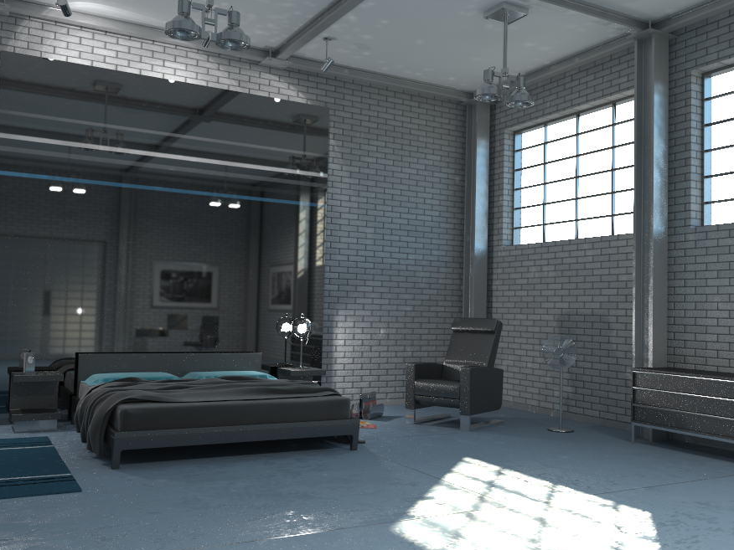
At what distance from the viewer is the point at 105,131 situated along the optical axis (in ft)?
24.5

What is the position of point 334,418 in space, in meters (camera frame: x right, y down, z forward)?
(-0.26, 1.16, 6.01)

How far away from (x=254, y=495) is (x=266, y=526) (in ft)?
2.19

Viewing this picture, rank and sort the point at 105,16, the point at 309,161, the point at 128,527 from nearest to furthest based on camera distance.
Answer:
the point at 128,527, the point at 105,16, the point at 309,161

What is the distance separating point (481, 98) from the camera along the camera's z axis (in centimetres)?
689

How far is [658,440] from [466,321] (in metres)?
2.29

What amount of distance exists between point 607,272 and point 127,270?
4953 millimetres

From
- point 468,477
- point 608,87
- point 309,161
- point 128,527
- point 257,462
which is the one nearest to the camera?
point 128,527

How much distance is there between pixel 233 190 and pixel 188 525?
15.6 feet

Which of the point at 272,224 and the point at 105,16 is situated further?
the point at 272,224

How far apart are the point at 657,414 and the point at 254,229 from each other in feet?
14.8

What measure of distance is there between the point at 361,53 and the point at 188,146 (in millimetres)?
2163

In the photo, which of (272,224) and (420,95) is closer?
(272,224)

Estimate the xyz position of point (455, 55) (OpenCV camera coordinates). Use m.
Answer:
(0.98, -2.44, 8.22)

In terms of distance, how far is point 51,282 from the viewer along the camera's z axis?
7.20 metres

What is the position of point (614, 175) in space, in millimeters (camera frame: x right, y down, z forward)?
(2697, -1086, 8020)

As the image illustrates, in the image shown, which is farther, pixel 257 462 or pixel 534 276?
pixel 534 276

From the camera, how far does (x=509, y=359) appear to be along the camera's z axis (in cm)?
913

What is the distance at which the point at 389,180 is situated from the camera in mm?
9187

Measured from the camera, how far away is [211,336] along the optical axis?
7.92 metres

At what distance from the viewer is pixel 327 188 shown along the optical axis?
28.8 feet

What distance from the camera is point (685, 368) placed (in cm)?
680

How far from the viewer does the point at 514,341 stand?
907 cm
